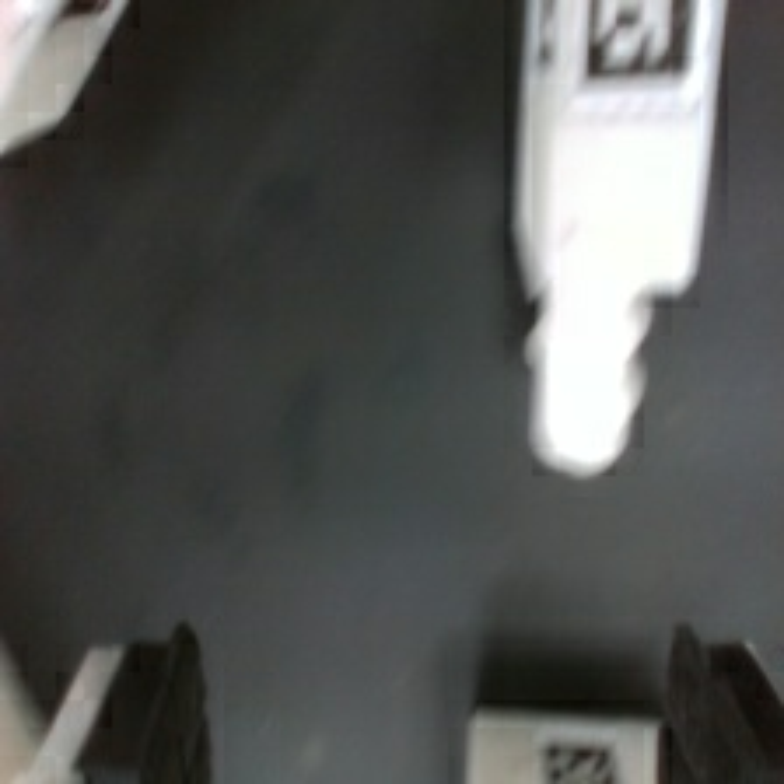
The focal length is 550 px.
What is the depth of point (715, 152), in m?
0.135
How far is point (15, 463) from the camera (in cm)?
16.3
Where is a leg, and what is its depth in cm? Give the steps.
Position in the image: (600, 211)
Opposite edges: (513, 228), (701, 241)
Size in the image = √((701 − 513)² + (241 − 228)²) = 188 px
Real size ≈ 4.5 cm
Distance = focal length × real size ÷ size in the image = 550 × 4.5 ÷ 188 = 13.2 cm
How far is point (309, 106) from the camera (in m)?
0.137
